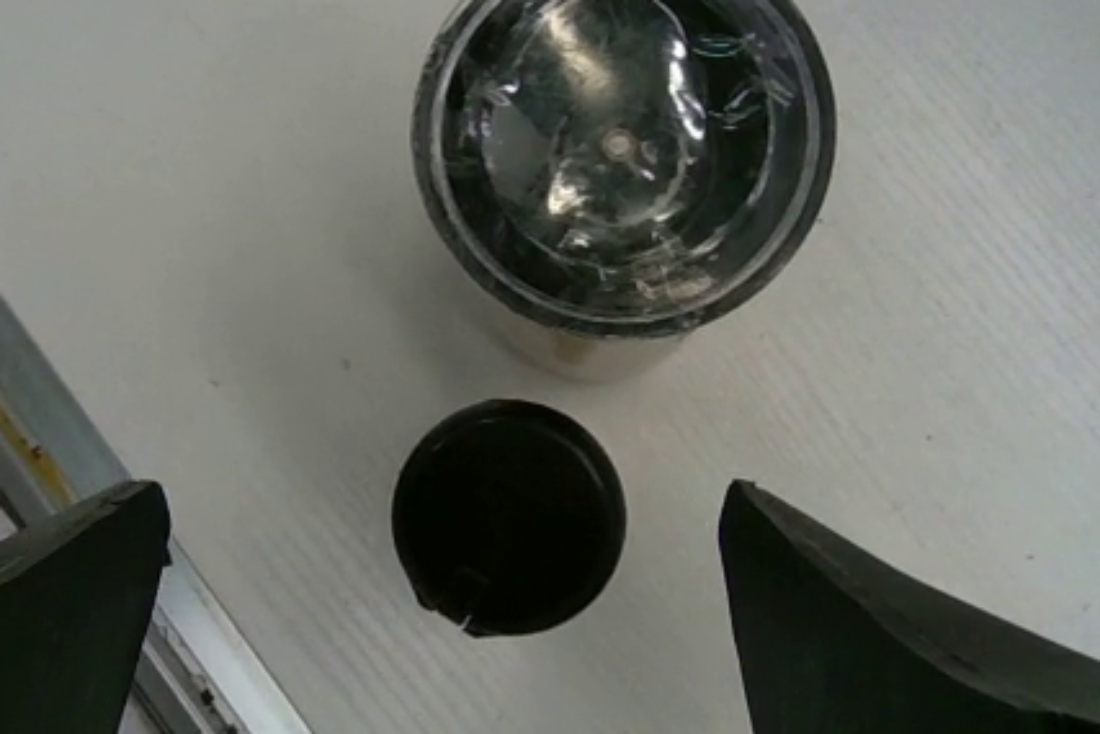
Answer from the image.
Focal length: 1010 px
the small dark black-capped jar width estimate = 0.040 m.
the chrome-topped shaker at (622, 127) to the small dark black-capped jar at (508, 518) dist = 0.067 m.
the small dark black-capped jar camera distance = 0.172 m.
